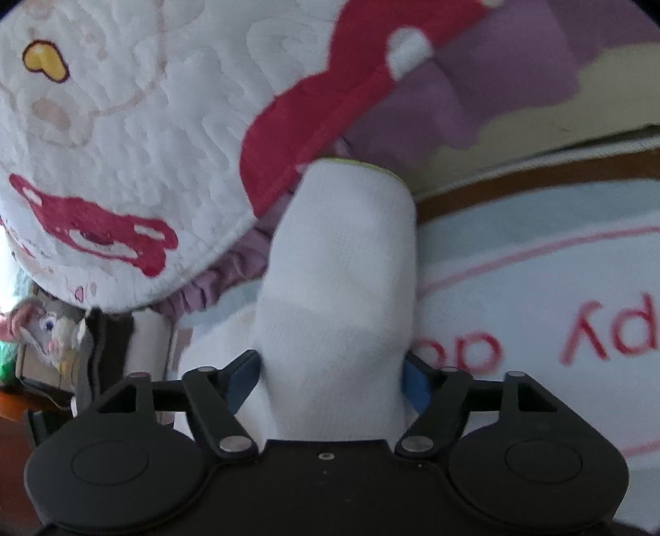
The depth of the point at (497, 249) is 137 millimeters.
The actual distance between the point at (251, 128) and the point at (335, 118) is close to 47 millimeters.
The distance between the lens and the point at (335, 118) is 133 millimeters.
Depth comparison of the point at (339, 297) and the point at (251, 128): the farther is the point at (251, 128).
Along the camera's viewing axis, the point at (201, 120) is 142 millimeters out.
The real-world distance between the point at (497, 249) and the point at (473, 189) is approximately 41 millimeters.
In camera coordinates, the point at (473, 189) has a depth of 155 millimeters.
